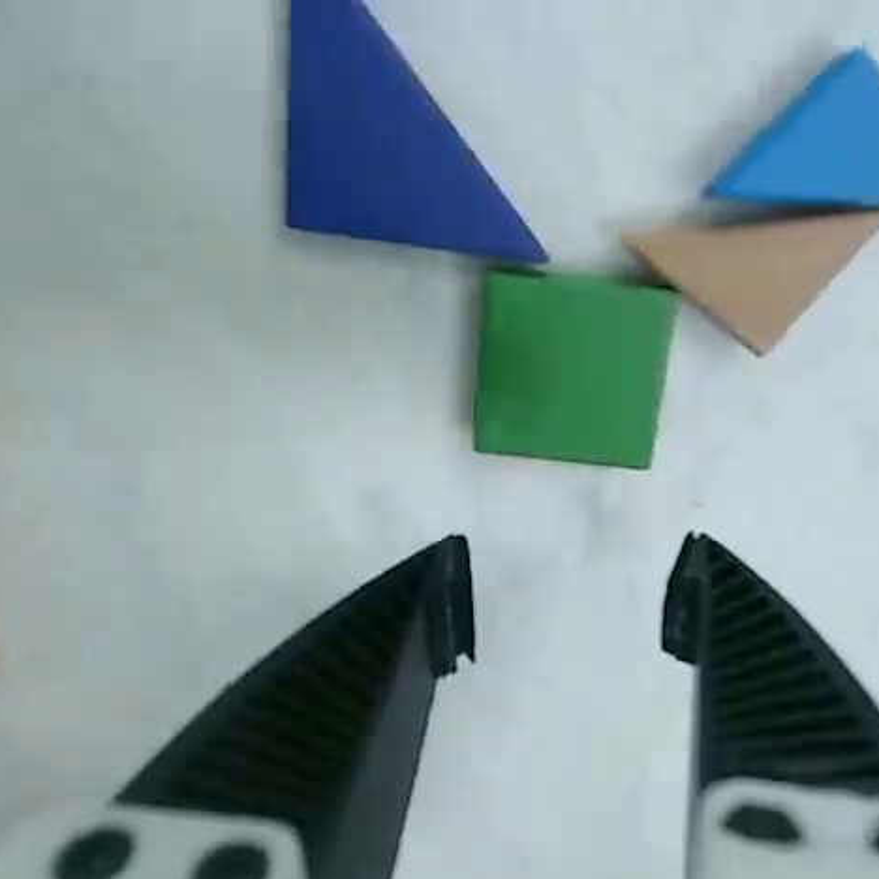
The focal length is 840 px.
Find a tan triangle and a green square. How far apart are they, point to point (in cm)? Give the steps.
Tan triangle: pixel (757, 273), depth: about 15.0 cm
Green square: pixel (573, 365), depth: about 15.8 cm
Gap across the image: about 3.6 cm
Depth gap = 15.8 - 15.0 = 0.8 cm
Total distance = sqrt(gap across the image^2 + depth gap^2) = sqrt(3.6^2 + 0.8^2) = 3.7 cm
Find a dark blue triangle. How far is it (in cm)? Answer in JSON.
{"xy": [378, 149], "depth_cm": 14.5}
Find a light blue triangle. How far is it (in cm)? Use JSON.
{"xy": [840, 141], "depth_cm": 14.1}
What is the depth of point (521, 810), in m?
0.20
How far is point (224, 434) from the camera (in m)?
0.17
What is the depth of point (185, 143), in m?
0.15
